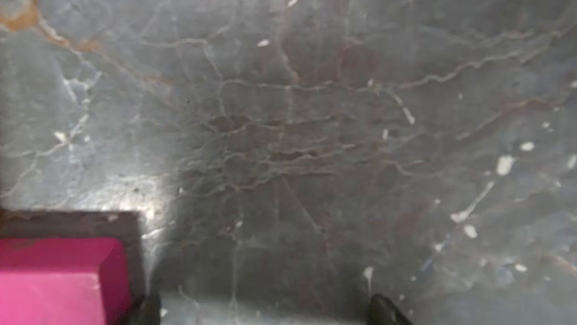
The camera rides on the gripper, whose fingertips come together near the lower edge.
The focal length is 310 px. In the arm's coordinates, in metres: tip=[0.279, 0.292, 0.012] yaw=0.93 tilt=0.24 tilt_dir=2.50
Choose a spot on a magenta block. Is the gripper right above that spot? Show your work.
Magenta block: pixel (17, 301)
Going straight down, the gripper lands at: (274, 305)
Error right in the picture ≈ -0.065 m
Error up in the picture ≈ 0.014 m
Picture right, in the arm's axes = (cos(yaw), sin(yaw)) = (cos(0.93), sin(0.93)) = (0.598, 0.802)
Picture up, in the arm's axes = (-sin(yaw), cos(yaw)) = (-0.802, 0.598)
Move = error right × picture right + error up × picture up = -0.065 × (0.598, 0.802) + 0.014 × (-0.802, 0.598) = (-0.050, -0.044) m
New position = tip + move = (0.279, 0.292) + (-0.050, -0.044) = (0.229, 0.248) m
Length of the move = √((-0.050)² + (-0.044)²) = 0.067 m
Lined up (within 0.02 m)? 0.067 ≥ 0.02, so no
